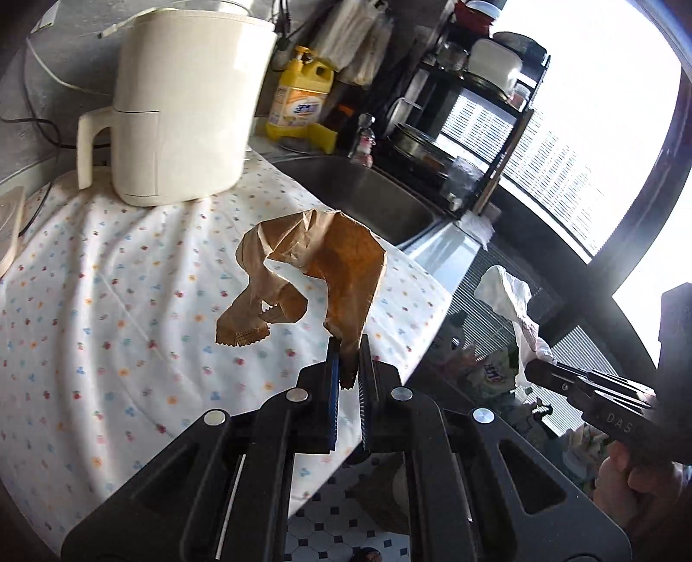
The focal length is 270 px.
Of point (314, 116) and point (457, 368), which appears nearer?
point (314, 116)

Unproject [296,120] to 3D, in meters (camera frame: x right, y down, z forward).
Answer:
(-0.120, -0.379, 0.557)

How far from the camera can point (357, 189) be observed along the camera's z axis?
2.183ft

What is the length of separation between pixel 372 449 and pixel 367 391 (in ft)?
0.067

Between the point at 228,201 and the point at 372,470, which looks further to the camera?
the point at 372,470

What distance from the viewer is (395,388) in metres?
0.084

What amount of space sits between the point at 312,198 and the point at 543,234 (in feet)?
2.397

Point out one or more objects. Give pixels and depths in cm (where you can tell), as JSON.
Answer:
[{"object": "crumpled brown paper bag", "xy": [329, 255], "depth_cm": 11.5}, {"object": "floral tablecloth", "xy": [108, 303]}]

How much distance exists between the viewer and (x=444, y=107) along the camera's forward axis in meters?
0.710

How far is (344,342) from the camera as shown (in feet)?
0.367

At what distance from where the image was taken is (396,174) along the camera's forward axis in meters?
0.645

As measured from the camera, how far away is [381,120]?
0.611 meters

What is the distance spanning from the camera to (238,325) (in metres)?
0.125

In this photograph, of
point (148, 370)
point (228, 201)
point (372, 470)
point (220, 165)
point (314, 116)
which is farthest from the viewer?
point (372, 470)

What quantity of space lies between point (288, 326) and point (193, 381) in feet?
0.331

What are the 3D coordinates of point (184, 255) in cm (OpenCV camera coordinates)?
(-17.0, -2.3, 24.3)

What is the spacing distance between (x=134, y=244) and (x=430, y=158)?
0.631 meters

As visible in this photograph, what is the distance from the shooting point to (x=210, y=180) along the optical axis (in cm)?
30.8
